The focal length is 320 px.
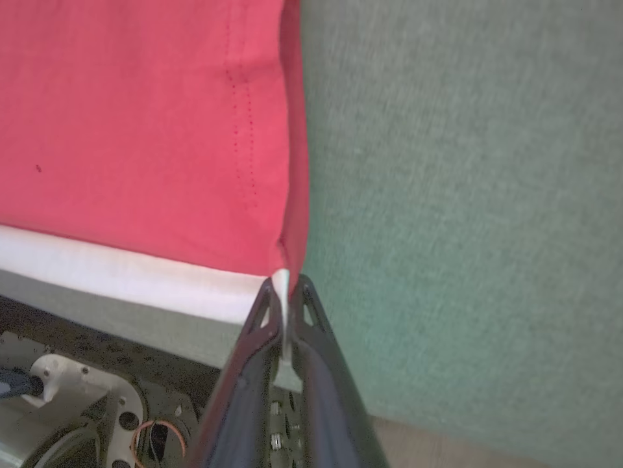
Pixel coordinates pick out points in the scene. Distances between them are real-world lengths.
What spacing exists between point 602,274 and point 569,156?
47 millimetres

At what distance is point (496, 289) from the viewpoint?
13.0 cm

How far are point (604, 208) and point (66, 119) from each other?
0.229 meters

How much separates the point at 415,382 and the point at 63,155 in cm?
20.0

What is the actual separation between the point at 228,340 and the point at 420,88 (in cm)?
13.6

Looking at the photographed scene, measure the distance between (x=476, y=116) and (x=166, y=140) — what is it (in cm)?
12.1

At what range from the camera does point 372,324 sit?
0.139m

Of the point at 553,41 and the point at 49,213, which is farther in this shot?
the point at 49,213

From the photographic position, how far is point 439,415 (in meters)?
0.144

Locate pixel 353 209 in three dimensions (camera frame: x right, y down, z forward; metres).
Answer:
(0.017, -0.010, 0.131)

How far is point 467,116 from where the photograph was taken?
0.123 meters

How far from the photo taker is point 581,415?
138 millimetres

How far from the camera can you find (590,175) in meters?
0.122

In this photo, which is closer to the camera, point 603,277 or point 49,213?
point 603,277

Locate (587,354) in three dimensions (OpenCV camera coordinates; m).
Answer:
(0.112, 0.049, 0.132)

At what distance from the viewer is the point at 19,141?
0.494ft

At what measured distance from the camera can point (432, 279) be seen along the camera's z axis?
133mm

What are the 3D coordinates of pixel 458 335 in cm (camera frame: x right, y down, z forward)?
(6.1, 4.3, 13.5)

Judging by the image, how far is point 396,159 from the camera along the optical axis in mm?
127
